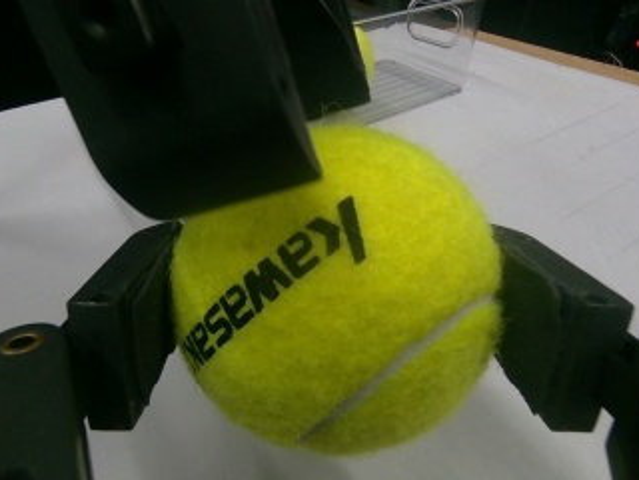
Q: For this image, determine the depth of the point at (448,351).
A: 7.3 cm
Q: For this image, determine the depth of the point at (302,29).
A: 12.2 cm
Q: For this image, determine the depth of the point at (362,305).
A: 6.9 cm
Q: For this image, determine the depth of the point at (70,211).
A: 23.5 cm
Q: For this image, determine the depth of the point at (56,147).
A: 29.0 cm
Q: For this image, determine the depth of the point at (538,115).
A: 33.0 cm
